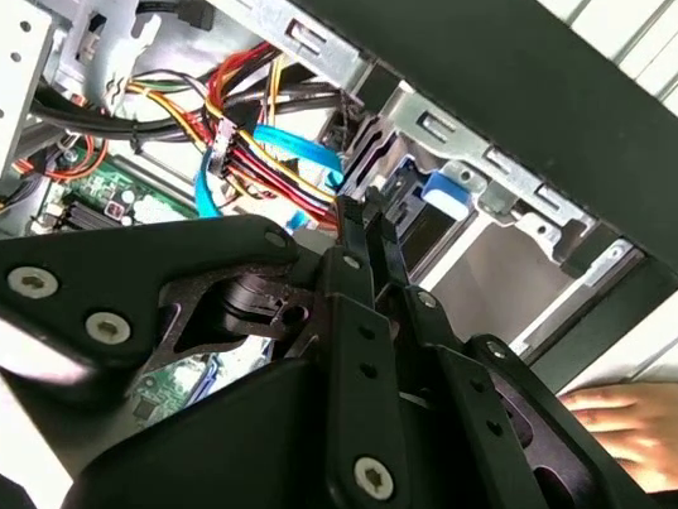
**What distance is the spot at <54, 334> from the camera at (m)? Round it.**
0.06

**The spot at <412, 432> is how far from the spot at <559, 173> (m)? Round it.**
0.11

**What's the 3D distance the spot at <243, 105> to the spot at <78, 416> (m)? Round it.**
0.21

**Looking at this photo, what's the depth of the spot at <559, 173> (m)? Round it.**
0.16

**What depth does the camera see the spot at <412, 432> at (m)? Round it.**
0.09

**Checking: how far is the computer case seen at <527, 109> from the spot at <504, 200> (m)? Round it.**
0.04

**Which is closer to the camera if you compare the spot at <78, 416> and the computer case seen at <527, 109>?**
spot at <78, 416>

